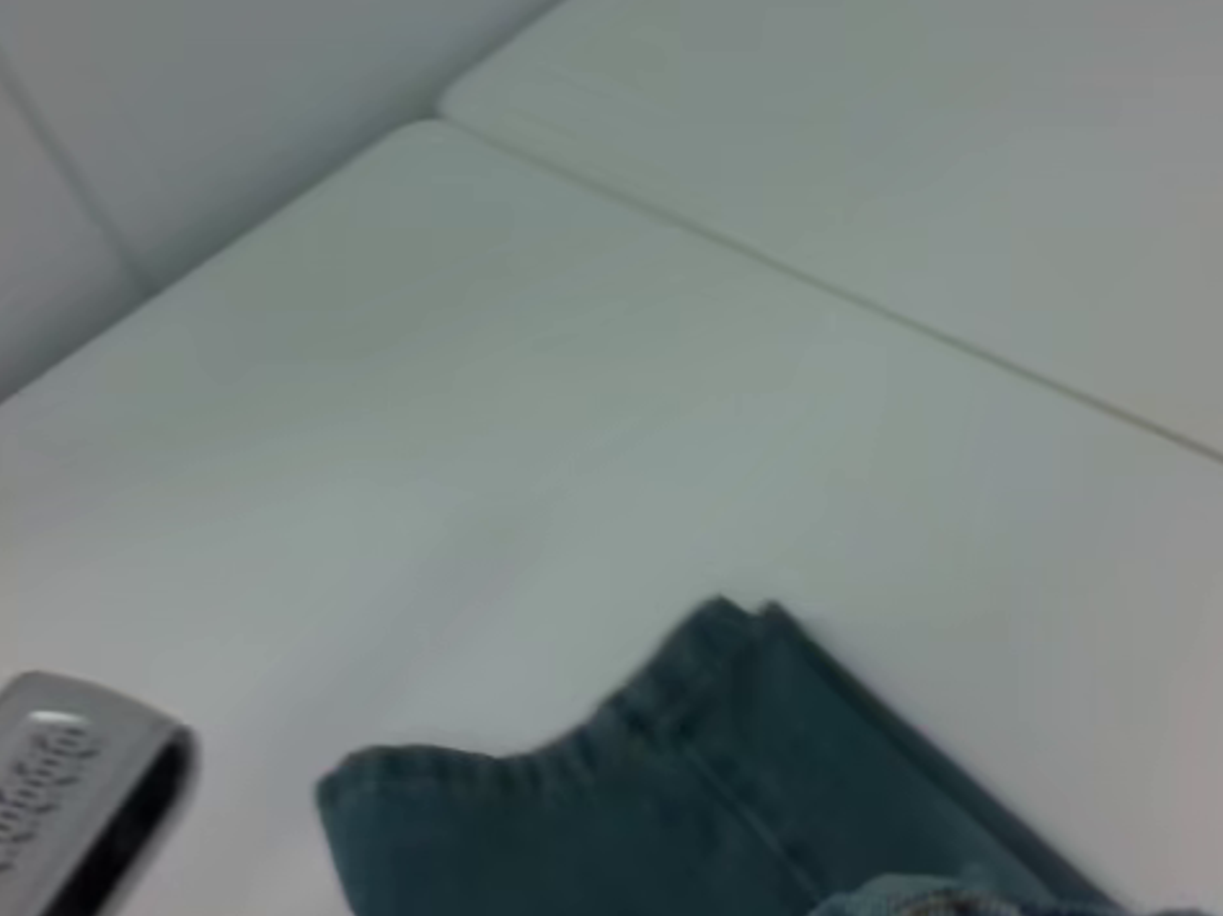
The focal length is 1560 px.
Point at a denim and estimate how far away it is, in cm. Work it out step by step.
Position in the image: (740, 790)
Endpoints: (341, 878), (923, 744)
Apparent size = sqrt((923 - 341)^2 + (878 - 744)^2) = 597 px
True size ≈ 19.4 cm
Distance = focal length * true size / apparent size = 1560 * 19.4 / 597 = 50.7 cm
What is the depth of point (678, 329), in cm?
68.8
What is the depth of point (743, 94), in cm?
80.8
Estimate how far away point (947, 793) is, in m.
0.471
